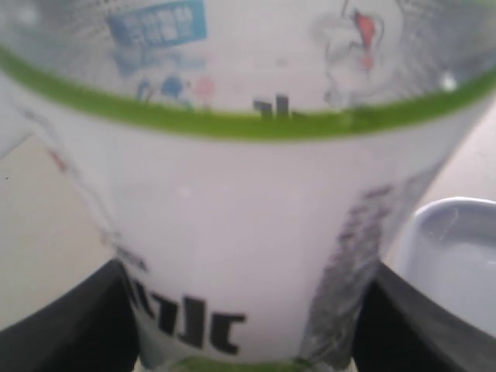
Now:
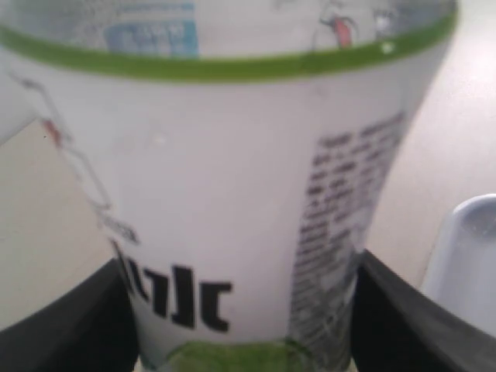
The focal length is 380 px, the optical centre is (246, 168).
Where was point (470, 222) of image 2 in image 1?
[427, 228]
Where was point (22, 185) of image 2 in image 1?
out of view
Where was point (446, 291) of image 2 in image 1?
hidden
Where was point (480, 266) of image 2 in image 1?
[439, 269]
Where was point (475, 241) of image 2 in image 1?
[433, 245]
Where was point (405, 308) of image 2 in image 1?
on the gripper
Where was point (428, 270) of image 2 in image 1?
hidden
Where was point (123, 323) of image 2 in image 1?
on the gripper
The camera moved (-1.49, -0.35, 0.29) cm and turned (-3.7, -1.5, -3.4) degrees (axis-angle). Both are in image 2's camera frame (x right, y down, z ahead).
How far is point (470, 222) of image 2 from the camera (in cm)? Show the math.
In image 1: (427, 228)
Lens distortion: small
Corrected for the turn = (427, 228) rotated by (3.7, 1.5, 3.4) degrees = (434, 215)
Parallax in x = 434 - 470 = -36 px
Pixels from centre = 434 - 246 = 188 px
Depth = (focal length · move right - pixels from centre · move ahead) / parallax = (380 · (-1.49) - 188 · 0.29) / (-36) = (-566.2 - 54.52) / (-36) = -620.72 / (-36) = 17.2 cm
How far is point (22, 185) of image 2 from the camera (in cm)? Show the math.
In image 1: out of view, so can't triangulate
Depth ≈ 28.6 cm
